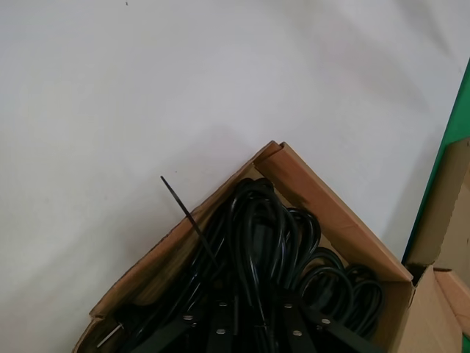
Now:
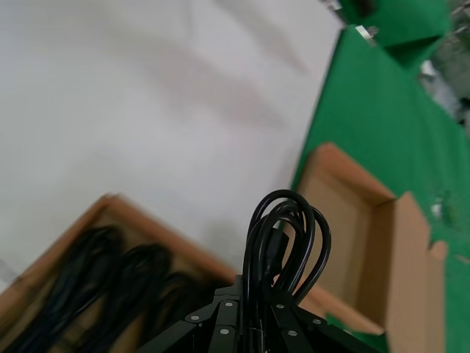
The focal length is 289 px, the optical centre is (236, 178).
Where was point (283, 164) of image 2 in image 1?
[423, 151]
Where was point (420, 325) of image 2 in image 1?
out of view
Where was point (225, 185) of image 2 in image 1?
[366, 162]
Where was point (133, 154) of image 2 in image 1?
[280, 108]
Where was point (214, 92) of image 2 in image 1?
[358, 57]
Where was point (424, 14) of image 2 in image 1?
out of view
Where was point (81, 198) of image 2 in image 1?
[230, 146]
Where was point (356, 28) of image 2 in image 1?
out of view
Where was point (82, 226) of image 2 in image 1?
[241, 174]
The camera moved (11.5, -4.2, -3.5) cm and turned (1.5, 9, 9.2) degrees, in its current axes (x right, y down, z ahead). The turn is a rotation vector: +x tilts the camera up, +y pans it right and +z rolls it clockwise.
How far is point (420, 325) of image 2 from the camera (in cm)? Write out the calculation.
In image 1: out of view, so can't triangulate
Estimated depth: about 49.6 cm
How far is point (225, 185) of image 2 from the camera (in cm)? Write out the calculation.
In image 1: (366, 162)
Lens distortion: small
Without the rotation = (366, 162) rotated by (-1.5, -9, -9.2) degrees = (311, 154)
Parallax in x = 311 - 225 = 86 px
Pixels from centre = 311 - 236 = 75 px
Depth = (focal length * move right - pixels from centre * move ahead) / parallax = (289 * 11.5 - 75 * (-3.5)) / 86 = (3323.5 - (-262.5)) / 86 = 3586 / 86 = 41.7 cm
